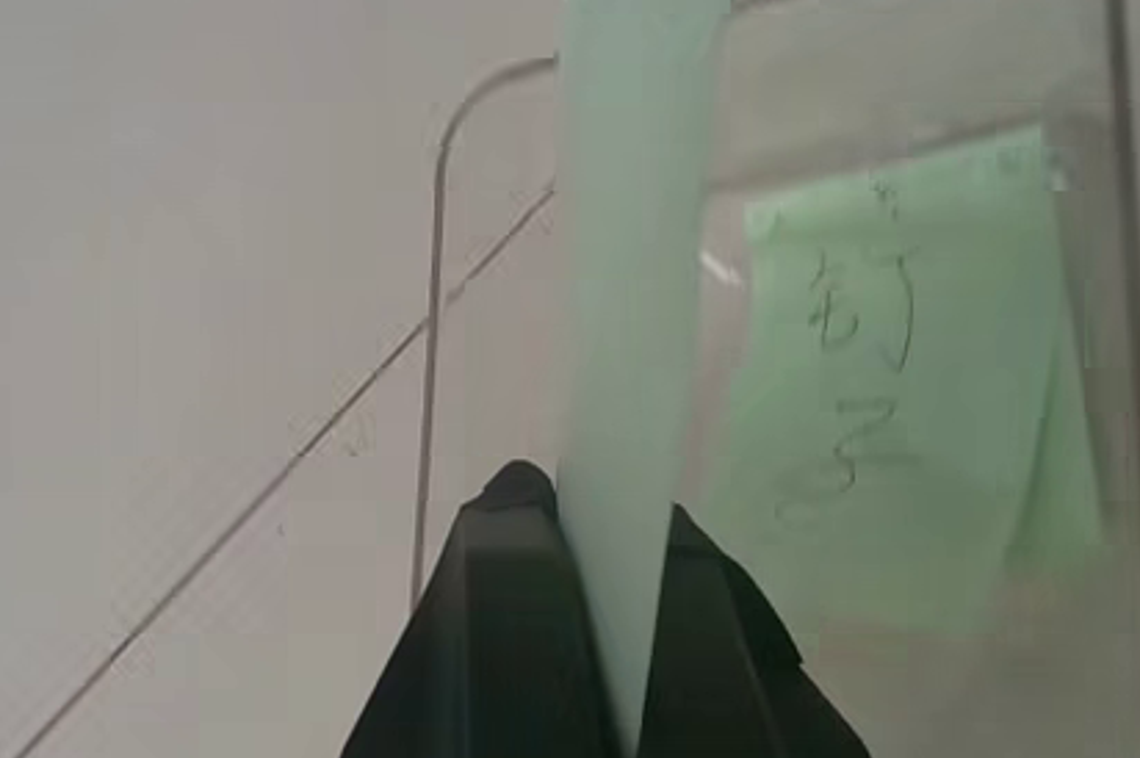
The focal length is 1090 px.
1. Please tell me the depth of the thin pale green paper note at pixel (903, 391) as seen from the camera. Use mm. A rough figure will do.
178 mm
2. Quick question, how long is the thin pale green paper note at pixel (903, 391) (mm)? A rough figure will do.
81 mm
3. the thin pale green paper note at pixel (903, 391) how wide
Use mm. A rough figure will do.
56 mm
